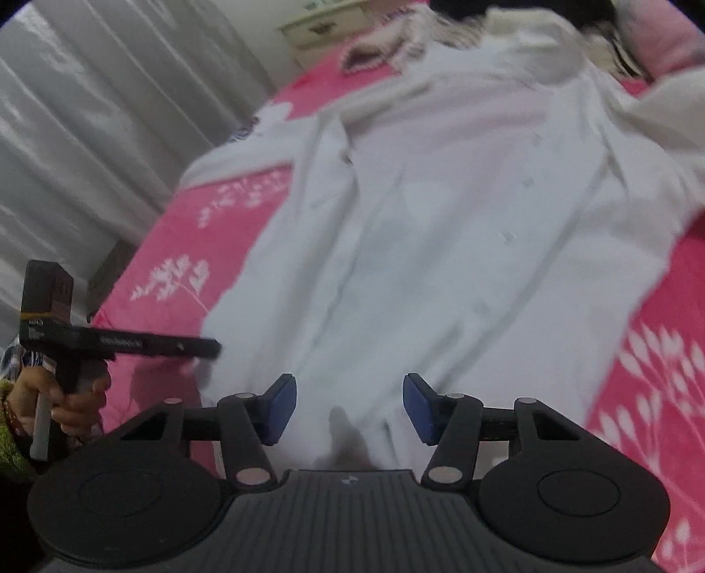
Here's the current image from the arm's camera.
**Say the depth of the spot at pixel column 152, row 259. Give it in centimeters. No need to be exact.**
45 centimeters

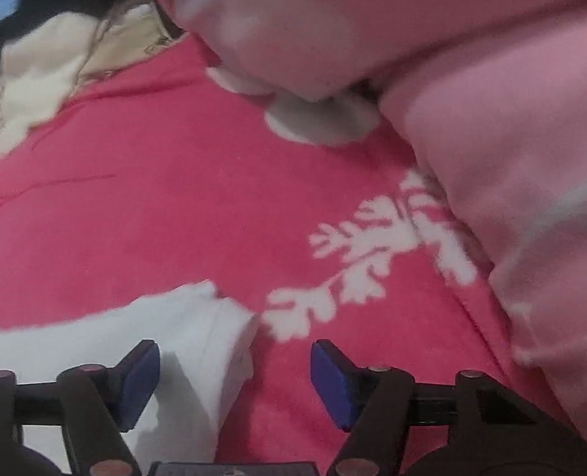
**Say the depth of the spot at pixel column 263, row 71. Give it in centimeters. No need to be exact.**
24 centimeters

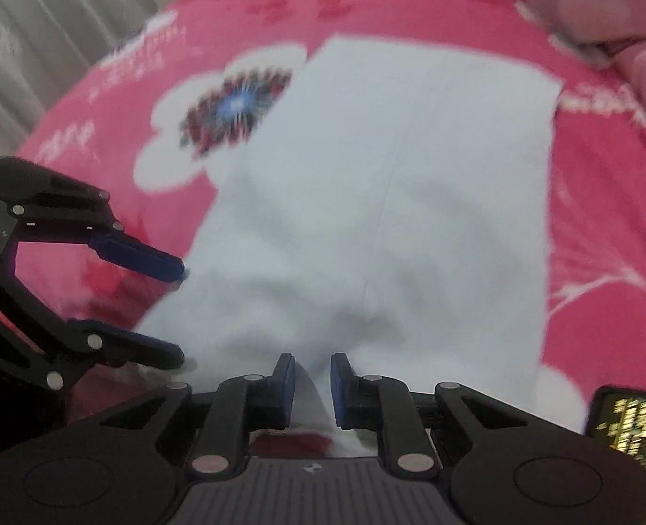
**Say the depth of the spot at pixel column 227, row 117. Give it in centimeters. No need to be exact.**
31 centimeters

